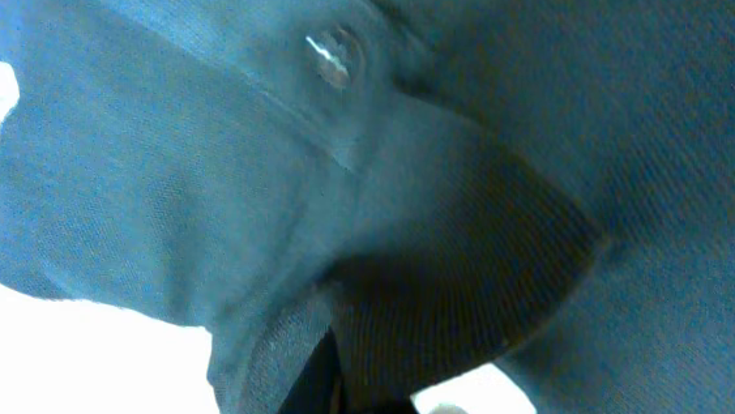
Distance of the surface at (x=636, y=124) from camera < 4 centimeters?
A. No B. Yes
A
I need the actual distance from the surface at (x=272, y=216) to the surface at (x=653, y=308), not the on-screen one.
A. 20.0 centimeters B. 9.9 centimeters
B
Is the surface at (x=653, y=308) in front of the surface at (x=42, y=136), as seen from the camera?
A. Yes B. No
A
Roughly how far is the surface at (x=636, y=124) from the surface at (x=656, y=290) in the actual scene?
A. 4.0 centimeters B. 7.5 centimeters C. 14.1 centimeters D. 26.4 centimeters
A
Does the surface at (x=272, y=216) appear closer to the camera than the surface at (x=453, y=127) in this picture?
A. Yes B. No
B
Along the viewing direction, how far away is the surface at (x=679, y=290)?
A. 10.1 centimeters B. 21.0 centimeters C. 43.6 centimeters
A
From where this photo was taken, how far away is the surface at (x=656, y=290)?
A. 10.2 centimeters B. 17.7 centimeters
A
